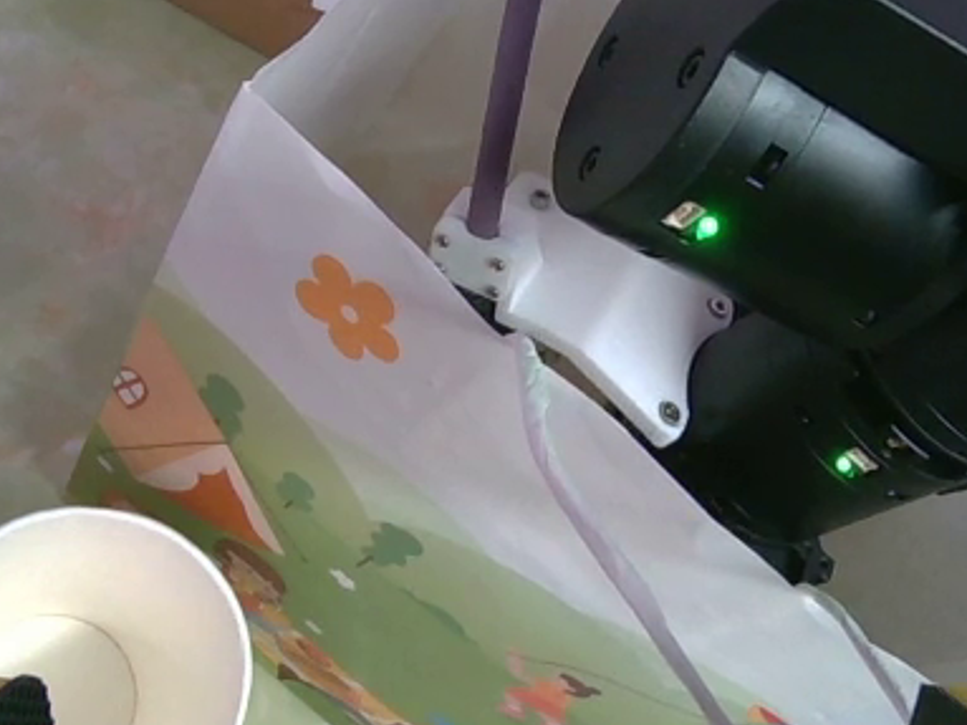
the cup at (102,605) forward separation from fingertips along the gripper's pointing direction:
0.18 meters
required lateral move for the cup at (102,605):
left
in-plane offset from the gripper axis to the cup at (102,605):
left: 0.13 meters / down: 0.17 meters
